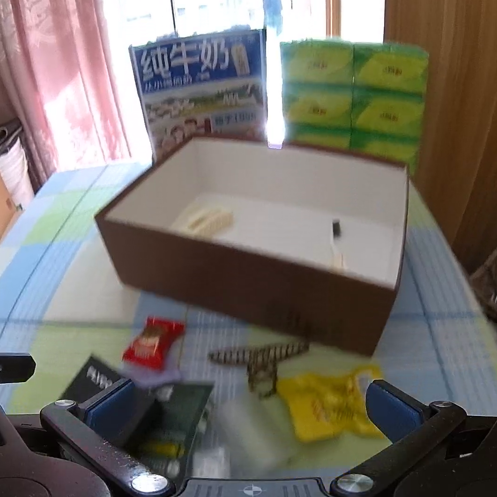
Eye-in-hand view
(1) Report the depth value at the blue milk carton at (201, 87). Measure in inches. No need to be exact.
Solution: I'd estimate 20 inches.
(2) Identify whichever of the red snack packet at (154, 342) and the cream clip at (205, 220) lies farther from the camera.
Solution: The cream clip, by depth.
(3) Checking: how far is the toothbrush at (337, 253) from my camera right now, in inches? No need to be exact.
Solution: It's about 19 inches away.
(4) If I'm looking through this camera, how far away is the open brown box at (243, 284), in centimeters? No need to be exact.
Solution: 36 centimeters.
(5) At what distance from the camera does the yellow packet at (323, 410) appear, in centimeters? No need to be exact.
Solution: About 31 centimeters.
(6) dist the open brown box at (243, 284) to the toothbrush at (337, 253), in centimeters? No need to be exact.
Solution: My estimate is 18 centimeters.
